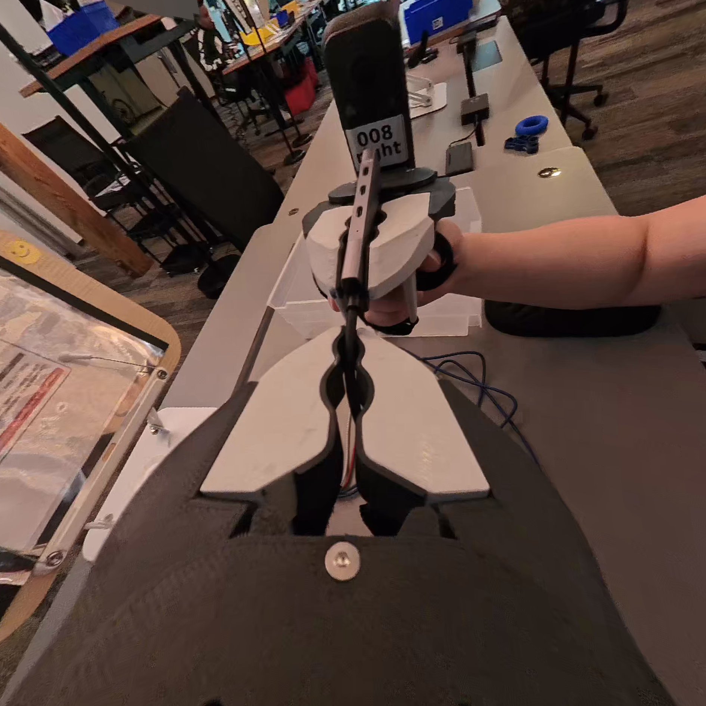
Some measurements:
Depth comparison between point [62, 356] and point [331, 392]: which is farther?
Point [62, 356].
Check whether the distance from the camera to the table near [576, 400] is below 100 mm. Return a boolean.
False
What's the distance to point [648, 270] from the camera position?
289 mm.
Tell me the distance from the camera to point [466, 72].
1029 mm.
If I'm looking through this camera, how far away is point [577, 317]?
357 mm.
